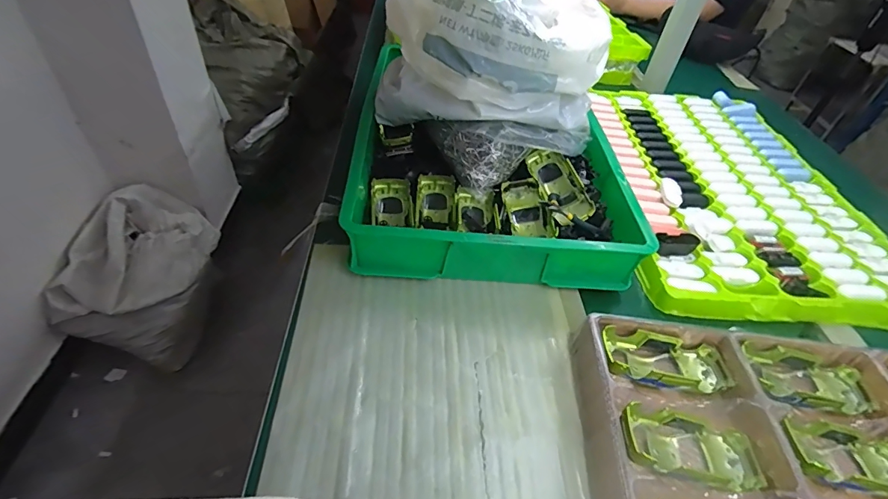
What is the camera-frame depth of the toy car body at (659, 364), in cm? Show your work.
Edges: (604, 350), (733, 380)
Actual size across the line of sight ≈ 13.6 cm
Apparent size = √((733 - 604)² + (380 - 350)²) = 132 px
Focal length ≈ 440 px
Distance from the camera = focal length × actual size / apparent size = 440 × 13.6 / 132 = 45.3 cm
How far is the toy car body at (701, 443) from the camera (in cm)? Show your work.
Edges: (622, 431), (760, 468)
Actual size across the line of sight ≈ 12.8 cm
Apparent size = √((760 - 622)² + (468 - 431)²) = 143 px
Distance from the camera = focal length × actual size / apparent size = 440 × 12.8 / 143 = 39.4 cm
